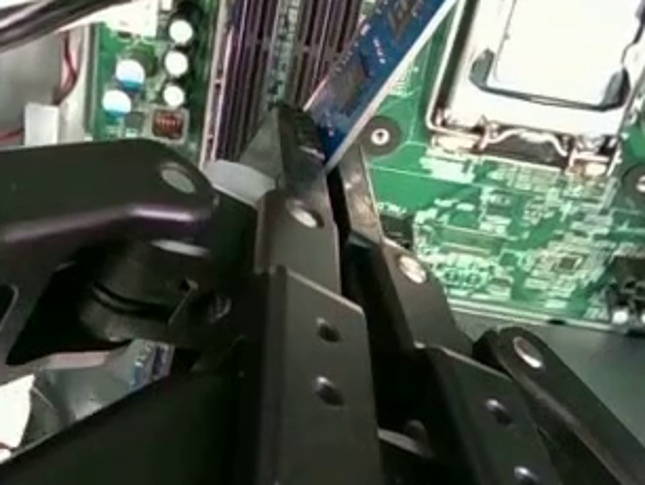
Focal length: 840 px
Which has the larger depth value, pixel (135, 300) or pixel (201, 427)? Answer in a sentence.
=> Pixel (135, 300) is further.
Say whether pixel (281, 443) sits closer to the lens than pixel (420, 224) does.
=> yes
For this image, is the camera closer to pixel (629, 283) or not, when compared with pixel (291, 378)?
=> no
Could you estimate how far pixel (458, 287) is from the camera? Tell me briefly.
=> Depth: 10.3 inches.
